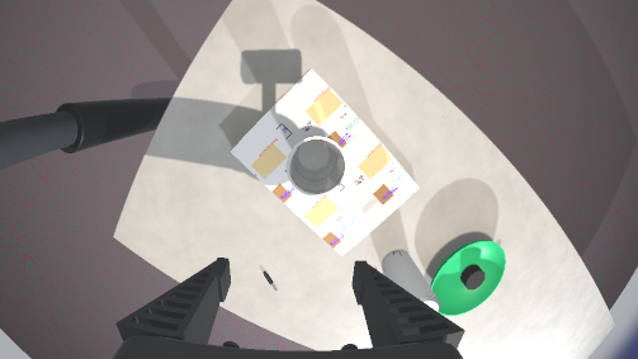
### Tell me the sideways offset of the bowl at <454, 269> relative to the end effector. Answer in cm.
30.0 cm to the right

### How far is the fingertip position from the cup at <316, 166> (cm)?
around 25.8 cm

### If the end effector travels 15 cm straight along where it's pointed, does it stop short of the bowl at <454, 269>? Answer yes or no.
yes

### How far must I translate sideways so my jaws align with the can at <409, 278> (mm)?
165 mm to the right

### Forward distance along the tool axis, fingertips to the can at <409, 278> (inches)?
around 7.7 in

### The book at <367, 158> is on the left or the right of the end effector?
right

